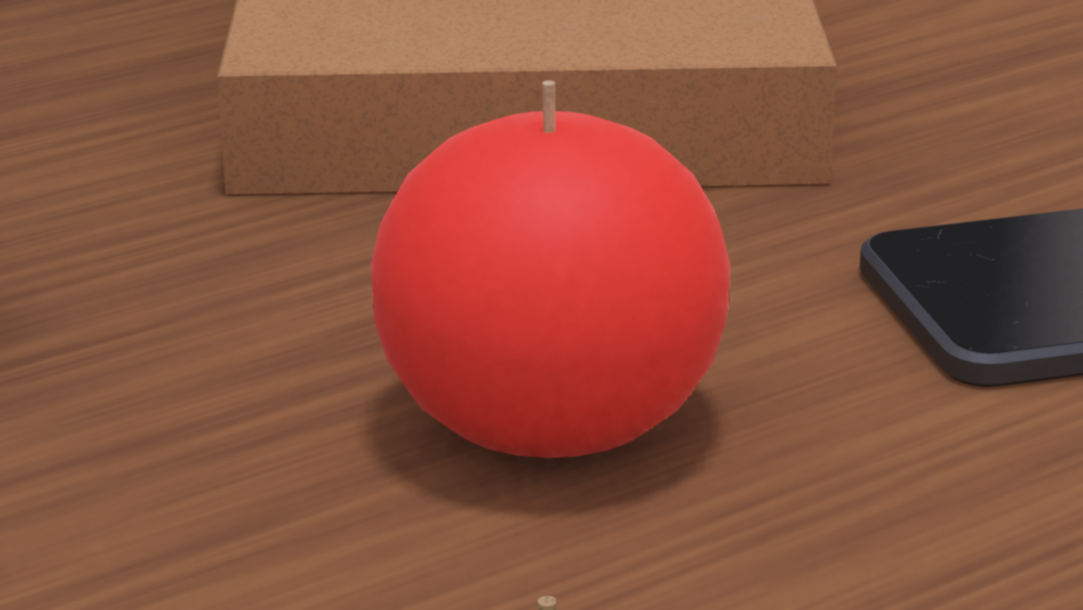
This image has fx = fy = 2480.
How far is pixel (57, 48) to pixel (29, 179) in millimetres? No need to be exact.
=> 97 mm
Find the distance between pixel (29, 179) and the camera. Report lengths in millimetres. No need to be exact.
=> 645 mm
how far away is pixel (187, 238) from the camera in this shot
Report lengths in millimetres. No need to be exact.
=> 612 mm
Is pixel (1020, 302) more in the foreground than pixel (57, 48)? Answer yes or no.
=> yes
